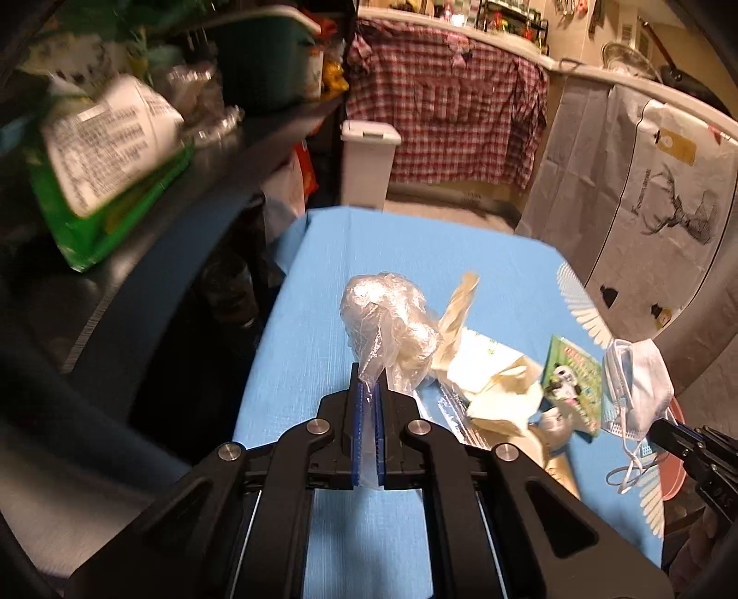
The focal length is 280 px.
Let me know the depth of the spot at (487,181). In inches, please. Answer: 41.7
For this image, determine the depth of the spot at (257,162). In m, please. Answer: 0.207
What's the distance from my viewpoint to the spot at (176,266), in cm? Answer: 11.9
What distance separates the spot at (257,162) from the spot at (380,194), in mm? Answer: 816
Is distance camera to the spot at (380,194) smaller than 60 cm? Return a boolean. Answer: False
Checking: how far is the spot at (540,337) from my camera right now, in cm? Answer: 30.1
